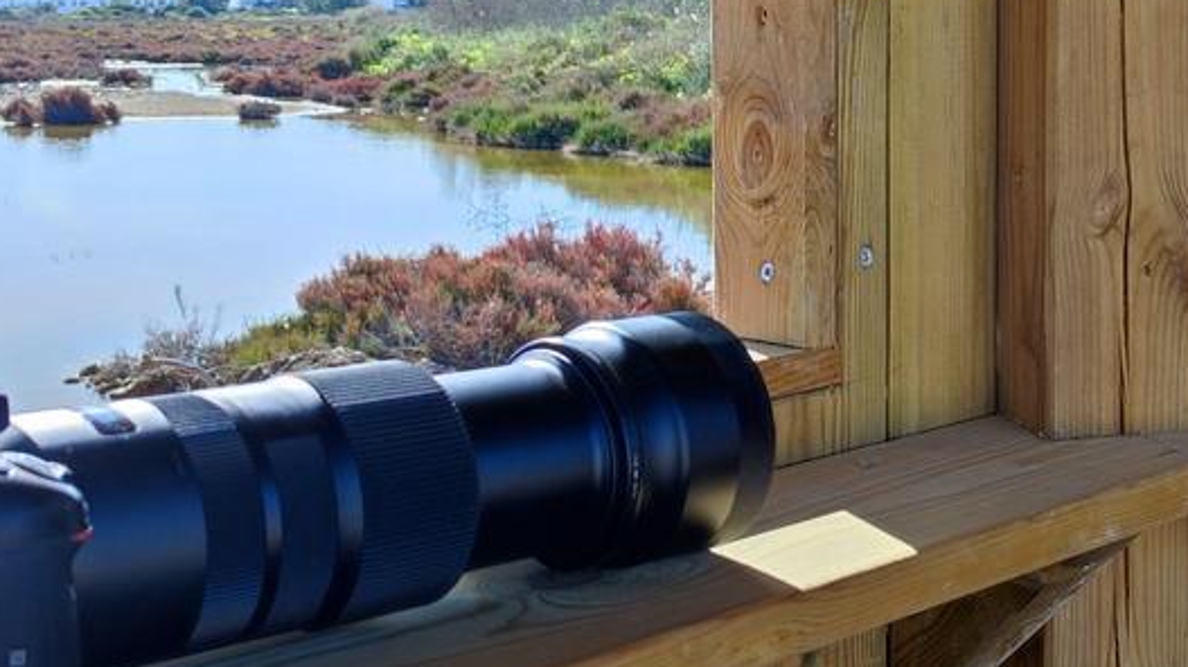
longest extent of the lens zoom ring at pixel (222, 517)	7.6 centimeters
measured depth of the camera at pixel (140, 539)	67.1 centimeters
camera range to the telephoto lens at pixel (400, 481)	73.7 centimeters
